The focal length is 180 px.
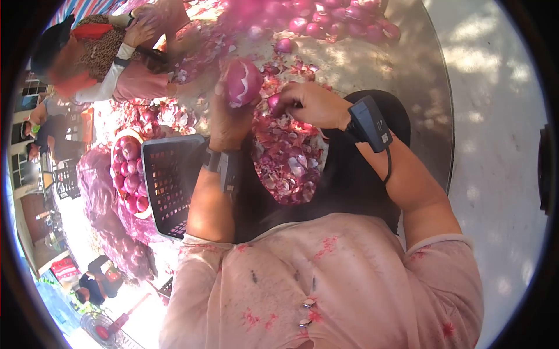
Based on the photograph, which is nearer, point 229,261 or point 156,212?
point 229,261

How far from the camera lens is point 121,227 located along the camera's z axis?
43.73 inches

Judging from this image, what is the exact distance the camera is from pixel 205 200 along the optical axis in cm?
28.6

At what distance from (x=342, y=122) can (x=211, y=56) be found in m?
0.823

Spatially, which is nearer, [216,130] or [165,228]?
[216,130]

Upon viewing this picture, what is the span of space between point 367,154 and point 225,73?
0.805ft

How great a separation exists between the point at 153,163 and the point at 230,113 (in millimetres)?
675

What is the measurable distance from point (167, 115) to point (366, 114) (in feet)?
3.317

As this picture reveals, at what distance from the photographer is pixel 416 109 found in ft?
1.700

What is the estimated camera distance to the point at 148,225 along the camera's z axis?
2.823 feet

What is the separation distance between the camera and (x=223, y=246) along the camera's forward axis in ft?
0.986

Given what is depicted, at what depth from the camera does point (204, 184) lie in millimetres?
290

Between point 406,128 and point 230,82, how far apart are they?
0.312 metres

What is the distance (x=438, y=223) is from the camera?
0.180 meters

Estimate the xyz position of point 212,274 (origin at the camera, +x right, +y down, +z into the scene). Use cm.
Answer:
(-10.6, 16.4, 23.2)

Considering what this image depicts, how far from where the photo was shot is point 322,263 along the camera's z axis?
0.669 feet

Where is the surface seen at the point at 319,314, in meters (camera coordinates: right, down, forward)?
(0.043, 0.159, 0.146)

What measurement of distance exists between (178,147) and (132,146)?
27.3 cm

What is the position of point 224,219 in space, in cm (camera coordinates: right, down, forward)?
(-10.0, 8.7, 29.8)

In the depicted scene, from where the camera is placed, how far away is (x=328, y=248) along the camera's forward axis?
0.218 metres

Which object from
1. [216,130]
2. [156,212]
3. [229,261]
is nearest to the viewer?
[229,261]

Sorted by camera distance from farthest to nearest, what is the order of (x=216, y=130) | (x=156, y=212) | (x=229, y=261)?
(x=156, y=212), (x=216, y=130), (x=229, y=261)

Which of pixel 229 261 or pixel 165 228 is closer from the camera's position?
pixel 229 261
